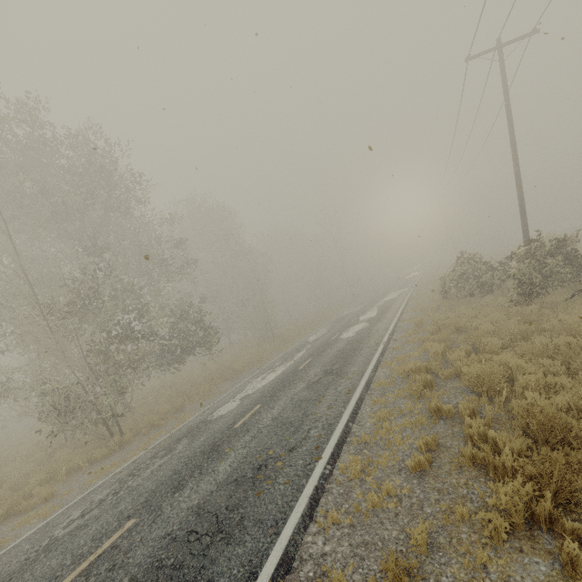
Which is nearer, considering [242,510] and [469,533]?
[469,533]

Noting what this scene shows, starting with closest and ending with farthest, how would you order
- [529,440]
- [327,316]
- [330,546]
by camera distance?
[330,546], [529,440], [327,316]

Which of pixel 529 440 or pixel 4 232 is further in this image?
pixel 4 232

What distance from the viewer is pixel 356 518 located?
4559 millimetres

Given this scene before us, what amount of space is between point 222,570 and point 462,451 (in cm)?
435

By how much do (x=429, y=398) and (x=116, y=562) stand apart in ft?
23.7

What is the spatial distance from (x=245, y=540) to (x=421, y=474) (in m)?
3.09

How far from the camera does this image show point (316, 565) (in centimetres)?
399

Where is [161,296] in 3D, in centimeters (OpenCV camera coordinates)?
(-764, 29, 1716)

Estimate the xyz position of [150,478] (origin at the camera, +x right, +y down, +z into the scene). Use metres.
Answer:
(-3.69, 4.93, 7.64)

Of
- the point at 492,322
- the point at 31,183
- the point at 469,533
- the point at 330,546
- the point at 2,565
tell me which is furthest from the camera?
the point at 31,183

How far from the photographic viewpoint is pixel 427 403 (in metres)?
6.45

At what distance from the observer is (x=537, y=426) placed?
464 cm

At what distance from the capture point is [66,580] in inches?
193

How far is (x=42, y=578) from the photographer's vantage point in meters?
5.18

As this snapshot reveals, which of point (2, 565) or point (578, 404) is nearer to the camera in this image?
point (578, 404)

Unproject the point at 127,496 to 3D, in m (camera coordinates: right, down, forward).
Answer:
(-3.97, 5.02, 7.09)

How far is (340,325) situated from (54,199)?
735 inches

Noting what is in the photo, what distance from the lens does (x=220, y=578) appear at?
4.07 meters

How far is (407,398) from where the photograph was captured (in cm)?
784

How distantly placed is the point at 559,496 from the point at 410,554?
6.77 ft

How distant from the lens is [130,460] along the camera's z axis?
33.0 feet
